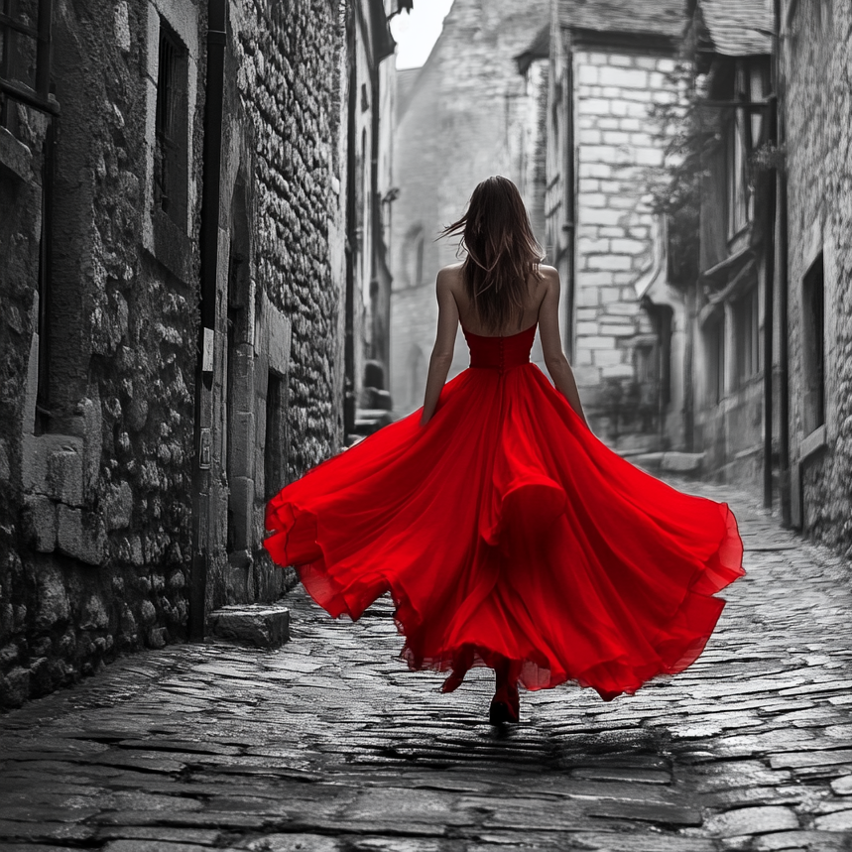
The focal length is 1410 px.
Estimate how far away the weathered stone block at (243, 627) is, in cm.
634.8
